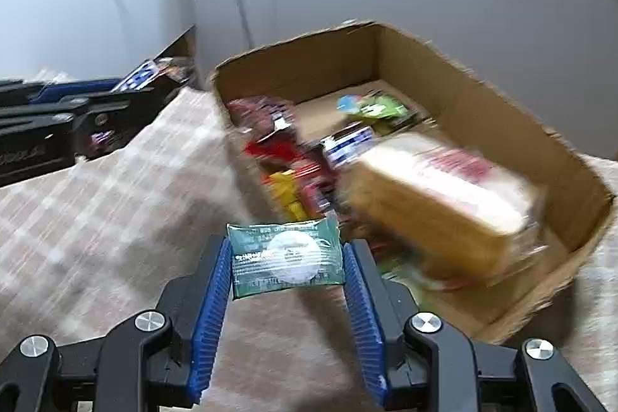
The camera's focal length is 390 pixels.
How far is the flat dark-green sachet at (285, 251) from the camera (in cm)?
12.8
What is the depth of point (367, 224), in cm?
21.1
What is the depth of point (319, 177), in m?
0.235
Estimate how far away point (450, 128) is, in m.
0.289
